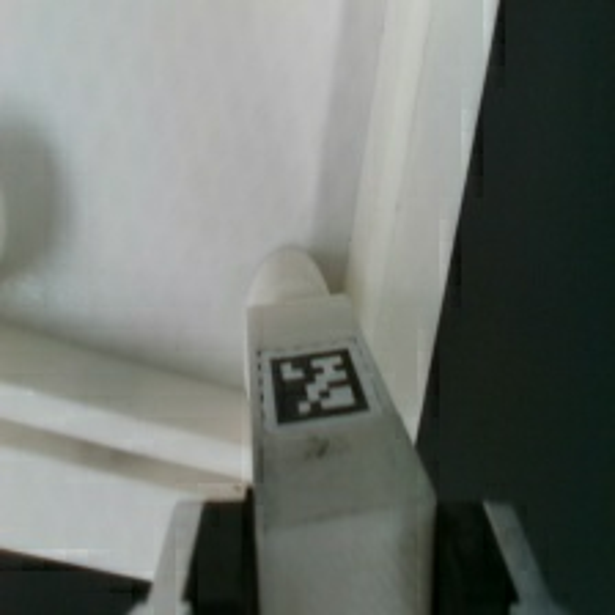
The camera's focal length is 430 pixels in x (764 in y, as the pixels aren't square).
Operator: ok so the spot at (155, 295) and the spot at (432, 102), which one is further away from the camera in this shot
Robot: the spot at (155, 295)
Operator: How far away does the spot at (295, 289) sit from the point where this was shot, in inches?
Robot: approximately 5.7 inches
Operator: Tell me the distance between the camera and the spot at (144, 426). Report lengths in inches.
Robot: approximately 5.4 inches
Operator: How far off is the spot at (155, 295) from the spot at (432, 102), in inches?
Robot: approximately 4.0 inches
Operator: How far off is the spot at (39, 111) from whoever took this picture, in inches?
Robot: approximately 5.6 inches
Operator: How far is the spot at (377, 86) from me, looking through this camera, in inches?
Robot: approximately 6.0 inches
